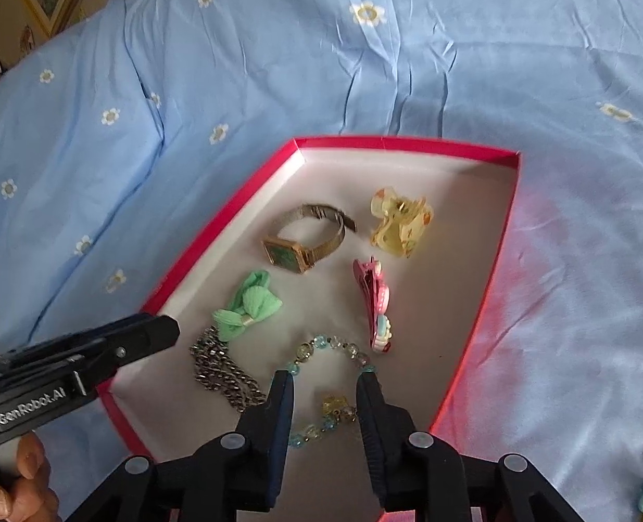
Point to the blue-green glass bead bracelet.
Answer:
(333, 383)

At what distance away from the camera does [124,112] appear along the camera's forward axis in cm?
59.7

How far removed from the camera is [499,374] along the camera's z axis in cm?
12.4

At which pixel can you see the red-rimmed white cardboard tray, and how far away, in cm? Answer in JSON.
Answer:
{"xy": [409, 145], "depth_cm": 23.7}

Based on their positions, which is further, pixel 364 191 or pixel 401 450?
pixel 364 191

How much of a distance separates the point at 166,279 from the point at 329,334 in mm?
137

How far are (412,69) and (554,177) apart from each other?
0.819 feet

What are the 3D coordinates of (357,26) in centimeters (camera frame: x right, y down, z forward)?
(4.8, -31.7, 34.2)

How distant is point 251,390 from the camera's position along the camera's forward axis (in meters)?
0.166

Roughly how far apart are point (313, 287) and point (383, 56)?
336mm

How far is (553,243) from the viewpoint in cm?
15.8

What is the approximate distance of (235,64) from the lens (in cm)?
47.5

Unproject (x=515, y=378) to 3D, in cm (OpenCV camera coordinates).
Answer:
(8.9, 5.1, 11.9)

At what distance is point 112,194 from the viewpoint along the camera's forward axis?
561mm

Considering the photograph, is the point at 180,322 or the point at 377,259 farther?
the point at 180,322

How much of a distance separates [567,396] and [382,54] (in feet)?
1.365

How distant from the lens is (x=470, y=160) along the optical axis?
0.699ft

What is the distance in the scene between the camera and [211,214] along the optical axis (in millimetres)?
346

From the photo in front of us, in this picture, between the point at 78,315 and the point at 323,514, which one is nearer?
the point at 323,514
